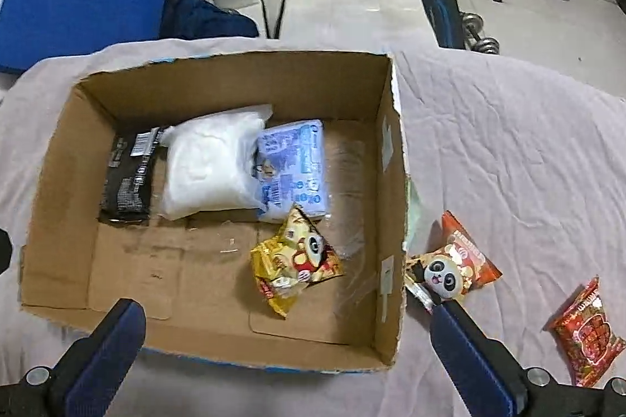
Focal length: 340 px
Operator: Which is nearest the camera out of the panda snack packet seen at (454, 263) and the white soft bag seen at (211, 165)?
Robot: The panda snack packet
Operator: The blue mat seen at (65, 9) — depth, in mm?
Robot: 521 millimeters
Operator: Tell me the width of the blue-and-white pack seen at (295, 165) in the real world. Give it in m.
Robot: 0.07 meters
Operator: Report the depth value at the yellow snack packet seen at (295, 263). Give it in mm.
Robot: 288 millimeters
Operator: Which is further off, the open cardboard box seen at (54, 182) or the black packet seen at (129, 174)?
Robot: The black packet
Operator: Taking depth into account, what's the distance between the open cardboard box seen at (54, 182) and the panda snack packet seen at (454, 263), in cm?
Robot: 40 centimeters
